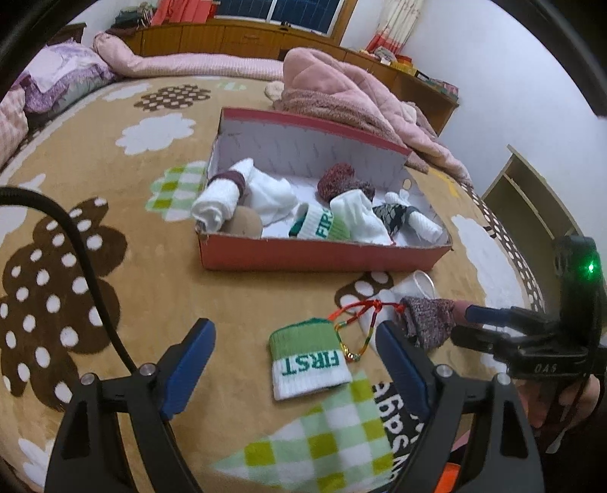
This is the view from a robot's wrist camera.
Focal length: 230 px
depth from camera for the spot at pixel (x=231, y=199)
(Unit: cm) Round it.
17

I'm wondering how far the spot at pixel (x=410, y=146) is from the spot at pixel (x=432, y=163). (Unit: cm) Round it.
10

How far does the camera sit from the spot at pixel (x=410, y=146), in cm? Round it.
54

The spot at pixel (x=419, y=293) is further than the spot at pixel (x=210, y=448) by how much, in cm? Round it.
12

Distance between the spot at pixel (x=419, y=293) and the spot at pixel (x=210, y=448) please
(Unit: cm) Round it.
25

please estimate depth for the spot at pixel (x=432, y=163)
(Unit: cm) Round it.
57

Depth of the spot at pixel (x=251, y=398) from the viewer, in cm? Round it.
14

